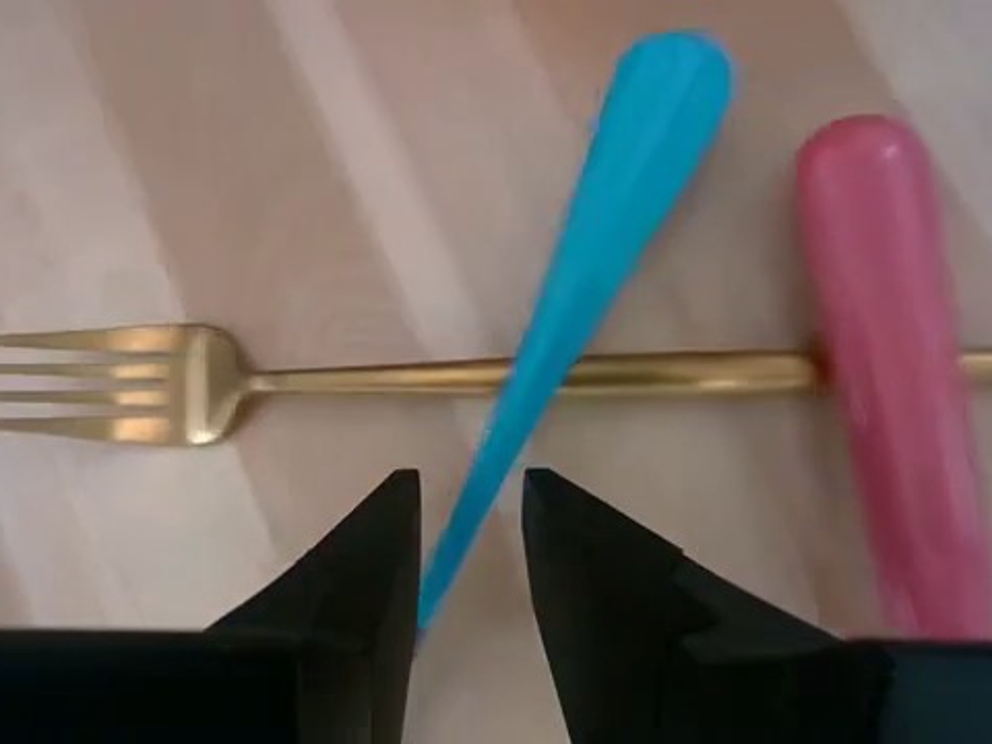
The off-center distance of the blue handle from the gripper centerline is 3.2 cm to the right.
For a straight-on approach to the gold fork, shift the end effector 6.0 cm to the left and 0.5 cm up.
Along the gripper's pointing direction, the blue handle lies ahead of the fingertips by 2.0 cm.
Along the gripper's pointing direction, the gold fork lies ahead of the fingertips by 4.0 cm.
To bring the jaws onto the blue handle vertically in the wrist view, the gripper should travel 6.2 cm up.
